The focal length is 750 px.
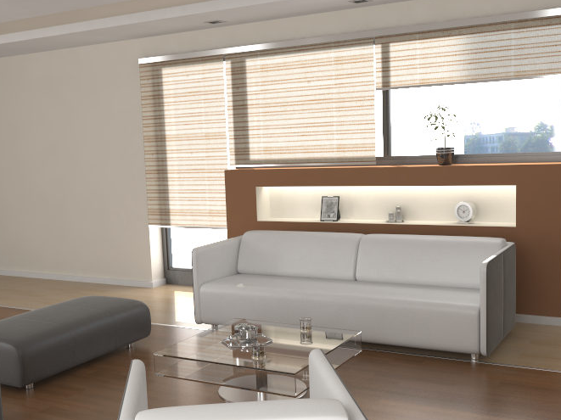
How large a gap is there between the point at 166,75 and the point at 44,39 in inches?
47.6

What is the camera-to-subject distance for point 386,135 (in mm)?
6564

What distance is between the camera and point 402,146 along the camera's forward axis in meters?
6.55

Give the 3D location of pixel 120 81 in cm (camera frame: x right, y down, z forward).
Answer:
(-163, -131, 758)

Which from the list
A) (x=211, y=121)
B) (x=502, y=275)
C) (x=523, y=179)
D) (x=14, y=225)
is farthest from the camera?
(x=14, y=225)

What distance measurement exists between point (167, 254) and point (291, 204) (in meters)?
1.60

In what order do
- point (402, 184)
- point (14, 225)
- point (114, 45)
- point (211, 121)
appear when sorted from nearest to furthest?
point (402, 184) < point (211, 121) < point (114, 45) < point (14, 225)

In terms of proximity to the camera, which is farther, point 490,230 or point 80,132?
point 80,132

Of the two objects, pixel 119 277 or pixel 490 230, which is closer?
pixel 490 230

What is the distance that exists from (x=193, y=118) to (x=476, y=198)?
2.72 m

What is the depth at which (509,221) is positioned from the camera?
240 inches

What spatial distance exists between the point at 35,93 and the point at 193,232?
2.41 m

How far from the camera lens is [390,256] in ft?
18.7

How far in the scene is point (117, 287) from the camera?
7739 mm

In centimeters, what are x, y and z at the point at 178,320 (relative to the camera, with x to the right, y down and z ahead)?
(-85, 92, 624)

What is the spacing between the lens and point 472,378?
4.60 m

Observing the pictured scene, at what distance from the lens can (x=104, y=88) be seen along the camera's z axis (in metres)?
7.68

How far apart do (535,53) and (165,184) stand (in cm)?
356

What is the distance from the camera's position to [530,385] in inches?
175

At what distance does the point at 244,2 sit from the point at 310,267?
7.00 ft

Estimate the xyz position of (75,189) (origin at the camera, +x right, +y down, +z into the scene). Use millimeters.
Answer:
(-2213, -223, 8017)

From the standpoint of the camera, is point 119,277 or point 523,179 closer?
point 523,179

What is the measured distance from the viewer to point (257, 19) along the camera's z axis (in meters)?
6.67
